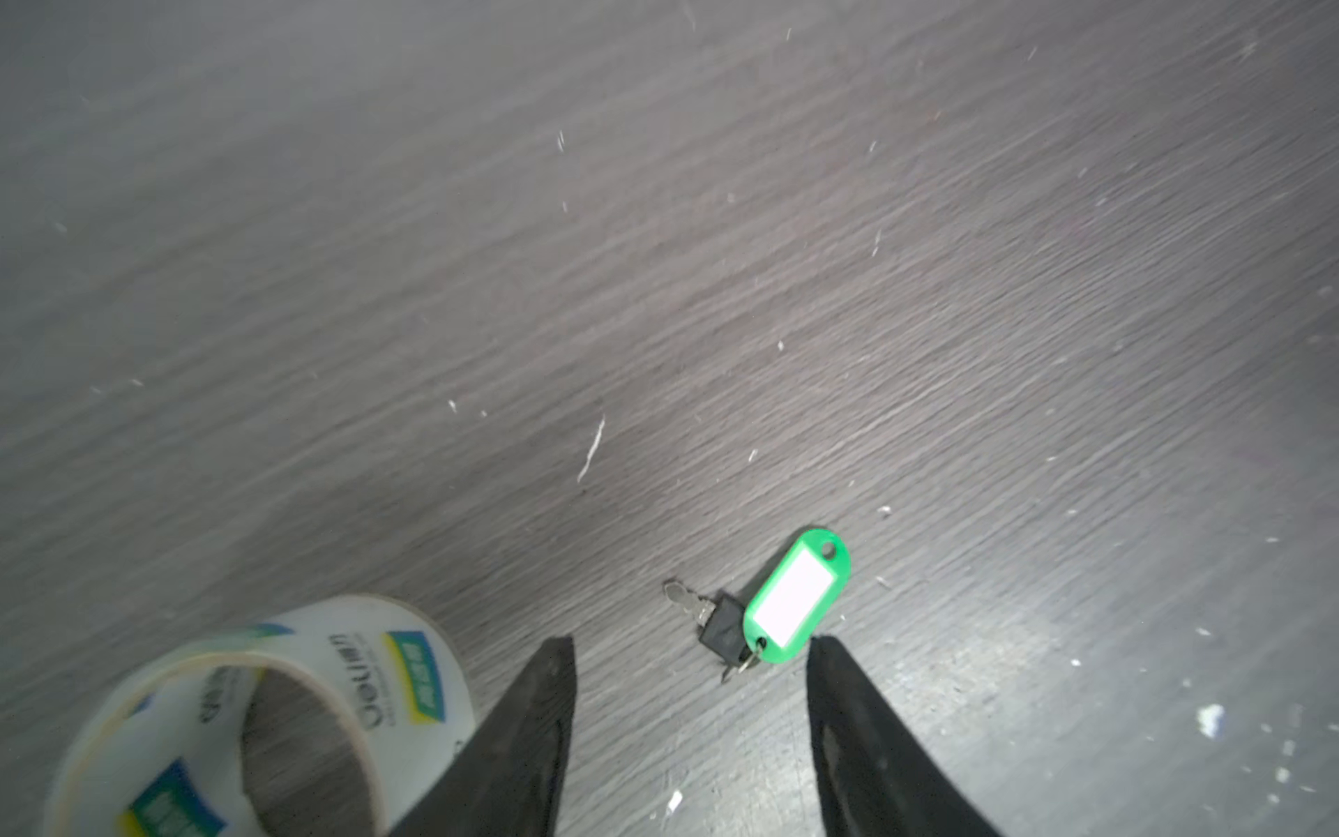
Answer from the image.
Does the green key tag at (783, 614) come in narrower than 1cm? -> No
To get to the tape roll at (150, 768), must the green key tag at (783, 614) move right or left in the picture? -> left
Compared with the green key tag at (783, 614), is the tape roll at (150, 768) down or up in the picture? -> down
